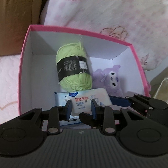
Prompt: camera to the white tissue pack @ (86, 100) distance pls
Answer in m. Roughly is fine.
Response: 0.16 metres.

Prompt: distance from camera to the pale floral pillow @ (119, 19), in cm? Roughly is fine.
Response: 18 centimetres.

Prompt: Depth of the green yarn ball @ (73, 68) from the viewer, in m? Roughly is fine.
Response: 0.18 metres.

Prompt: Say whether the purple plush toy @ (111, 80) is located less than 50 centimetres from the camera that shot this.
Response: Yes.

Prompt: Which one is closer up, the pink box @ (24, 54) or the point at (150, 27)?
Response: The pink box @ (24, 54).

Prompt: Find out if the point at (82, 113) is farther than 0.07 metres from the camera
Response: Yes.

